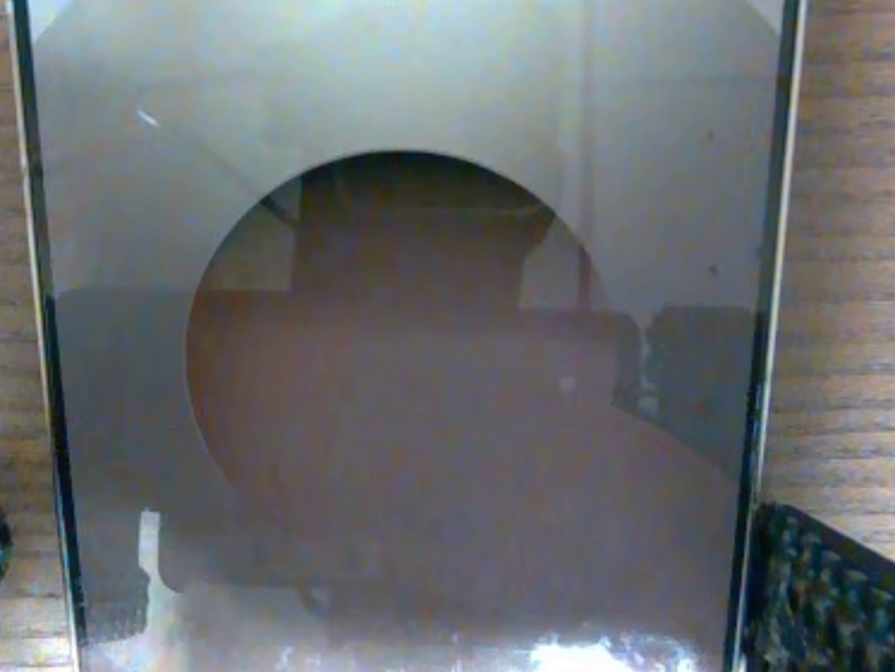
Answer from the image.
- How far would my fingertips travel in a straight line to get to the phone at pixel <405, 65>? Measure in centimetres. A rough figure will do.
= 6
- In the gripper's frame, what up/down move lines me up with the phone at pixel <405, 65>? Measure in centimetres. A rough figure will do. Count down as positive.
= -6
